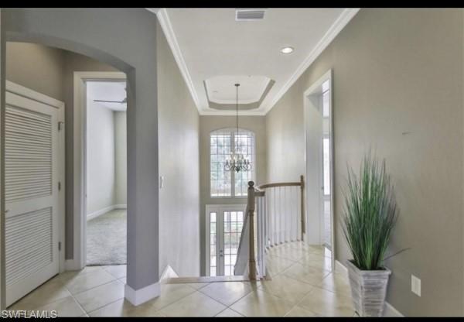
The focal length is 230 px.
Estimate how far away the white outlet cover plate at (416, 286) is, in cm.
167.2
